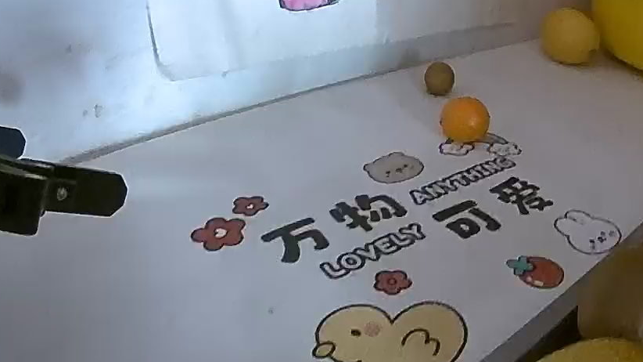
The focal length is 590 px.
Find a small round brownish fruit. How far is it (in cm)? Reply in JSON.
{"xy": [440, 77], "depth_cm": 46.7}
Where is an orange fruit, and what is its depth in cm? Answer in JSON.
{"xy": [465, 120], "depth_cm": 39.9}
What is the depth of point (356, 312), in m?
0.29
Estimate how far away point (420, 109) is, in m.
0.46
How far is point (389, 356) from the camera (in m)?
0.27
